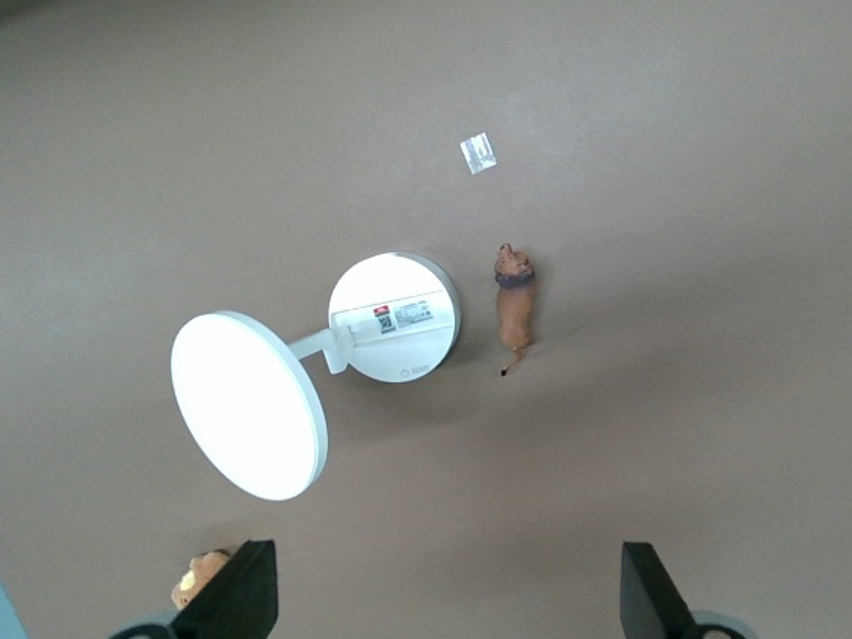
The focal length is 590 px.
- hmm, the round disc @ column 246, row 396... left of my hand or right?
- Left
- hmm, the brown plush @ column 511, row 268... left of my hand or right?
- Right
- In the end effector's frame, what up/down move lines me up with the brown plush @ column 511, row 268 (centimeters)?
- 8.8 cm up
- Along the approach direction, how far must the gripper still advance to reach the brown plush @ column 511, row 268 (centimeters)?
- 31.2 cm
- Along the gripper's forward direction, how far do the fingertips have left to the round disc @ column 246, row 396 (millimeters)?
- 167 mm
